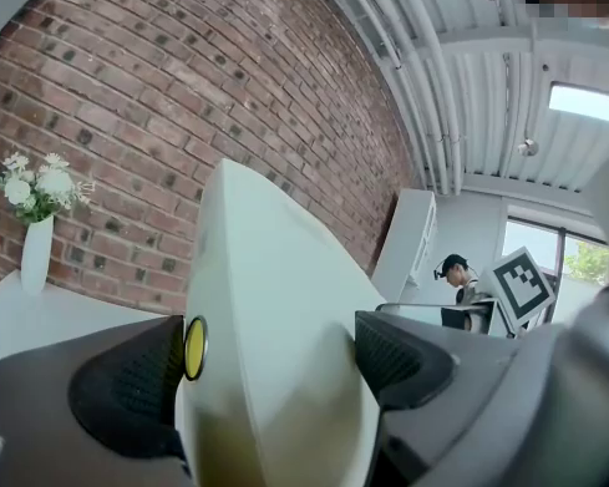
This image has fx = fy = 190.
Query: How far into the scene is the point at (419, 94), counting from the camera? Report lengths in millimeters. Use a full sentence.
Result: The point at (419, 94) has a depth from the camera of 1131mm.
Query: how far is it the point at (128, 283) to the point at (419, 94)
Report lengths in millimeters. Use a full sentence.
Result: In the real scene, the point at (128, 283) and the point at (419, 94) are separated by 2059mm, point to point.
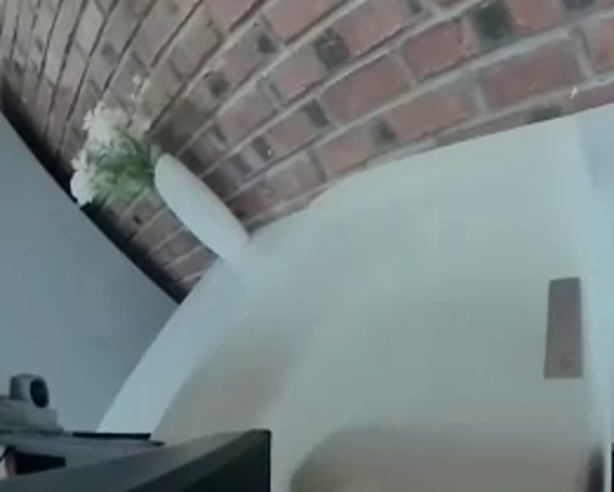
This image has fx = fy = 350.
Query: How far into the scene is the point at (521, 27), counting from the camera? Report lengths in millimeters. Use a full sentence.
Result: The point at (521, 27) has a depth from the camera of 272mm.
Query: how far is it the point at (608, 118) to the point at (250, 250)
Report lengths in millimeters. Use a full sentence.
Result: In the real scene, the point at (608, 118) and the point at (250, 250) are separated by 549mm, point to point.
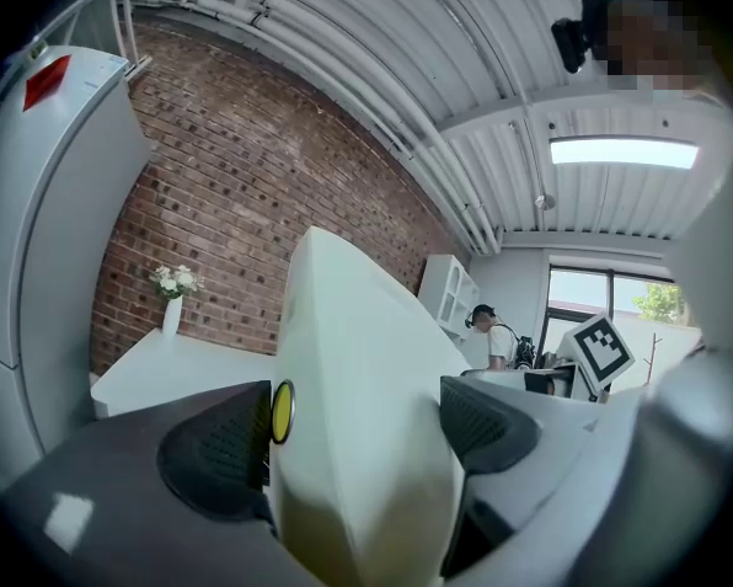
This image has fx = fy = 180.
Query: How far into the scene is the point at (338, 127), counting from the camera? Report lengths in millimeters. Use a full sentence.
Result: The point at (338, 127) has a depth from the camera of 1087mm.
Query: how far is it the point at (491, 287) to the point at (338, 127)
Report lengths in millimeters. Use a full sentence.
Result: In the real scene, the point at (491, 287) and the point at (338, 127) are separated by 2599mm, point to point.
